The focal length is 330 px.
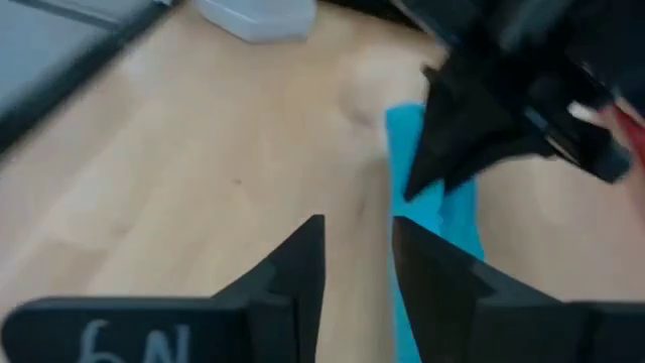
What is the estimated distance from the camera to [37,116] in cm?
23.2

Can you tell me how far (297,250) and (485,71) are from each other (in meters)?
0.13

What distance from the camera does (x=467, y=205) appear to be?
242 millimetres

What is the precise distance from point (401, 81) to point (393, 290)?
0.23 meters

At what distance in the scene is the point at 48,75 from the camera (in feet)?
0.84

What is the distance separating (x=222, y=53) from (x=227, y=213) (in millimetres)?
180

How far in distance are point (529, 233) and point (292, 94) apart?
22.6cm

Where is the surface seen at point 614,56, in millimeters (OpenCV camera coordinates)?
(118, -51, 131)

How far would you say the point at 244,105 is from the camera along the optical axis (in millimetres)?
278

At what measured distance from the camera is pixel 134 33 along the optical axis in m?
0.31

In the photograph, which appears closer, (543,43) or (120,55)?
(543,43)

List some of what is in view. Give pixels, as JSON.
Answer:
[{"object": "teal towel", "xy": [442, 218]}]

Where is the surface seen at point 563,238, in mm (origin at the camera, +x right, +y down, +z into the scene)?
(187, 44, 252)

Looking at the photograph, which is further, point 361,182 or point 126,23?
point 126,23

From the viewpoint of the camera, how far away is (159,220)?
203 mm

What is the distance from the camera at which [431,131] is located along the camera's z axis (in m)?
0.19

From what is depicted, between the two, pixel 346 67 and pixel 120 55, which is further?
pixel 346 67

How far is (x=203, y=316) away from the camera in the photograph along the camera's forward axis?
0.121 feet
